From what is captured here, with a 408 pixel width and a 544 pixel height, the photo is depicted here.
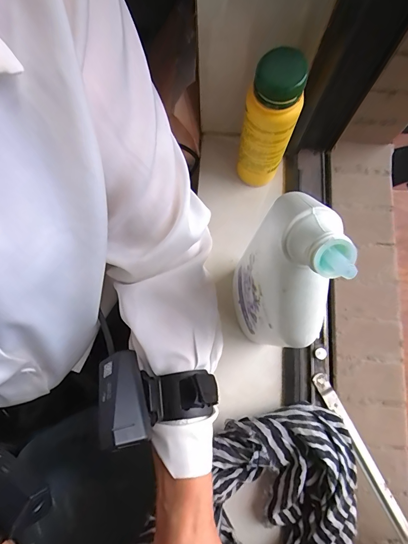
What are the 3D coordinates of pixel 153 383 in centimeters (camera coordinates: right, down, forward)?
(-4.1, 9.1, 27.2)

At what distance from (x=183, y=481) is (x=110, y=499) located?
434 mm

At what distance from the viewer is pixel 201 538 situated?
232 millimetres

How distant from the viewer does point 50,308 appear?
0.234 meters

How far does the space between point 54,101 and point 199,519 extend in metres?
0.277

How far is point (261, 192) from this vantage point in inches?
16.40

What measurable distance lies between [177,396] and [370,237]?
13.11 inches

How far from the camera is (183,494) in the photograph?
242 millimetres

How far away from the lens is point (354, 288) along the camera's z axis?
429 millimetres

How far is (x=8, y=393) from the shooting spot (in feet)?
1.061

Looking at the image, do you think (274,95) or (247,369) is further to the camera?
(247,369)

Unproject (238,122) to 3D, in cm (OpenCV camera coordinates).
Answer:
(4.5, -19.4, 43.0)

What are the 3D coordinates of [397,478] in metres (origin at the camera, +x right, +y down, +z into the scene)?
(0.224, 0.238, 0.383)

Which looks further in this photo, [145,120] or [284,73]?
[284,73]

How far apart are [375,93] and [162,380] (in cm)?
39.1

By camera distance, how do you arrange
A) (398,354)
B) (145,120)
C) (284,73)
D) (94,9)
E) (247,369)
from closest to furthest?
(94,9) < (145,120) < (284,73) < (247,369) < (398,354)

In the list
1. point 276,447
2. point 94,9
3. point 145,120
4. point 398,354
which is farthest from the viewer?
point 398,354

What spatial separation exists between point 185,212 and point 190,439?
0.594 feet

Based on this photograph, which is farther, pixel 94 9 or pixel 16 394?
pixel 16 394

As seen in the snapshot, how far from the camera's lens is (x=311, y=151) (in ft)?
1.412

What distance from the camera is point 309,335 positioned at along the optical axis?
22.1 centimetres

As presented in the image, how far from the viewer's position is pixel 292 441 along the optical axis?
31.1 centimetres
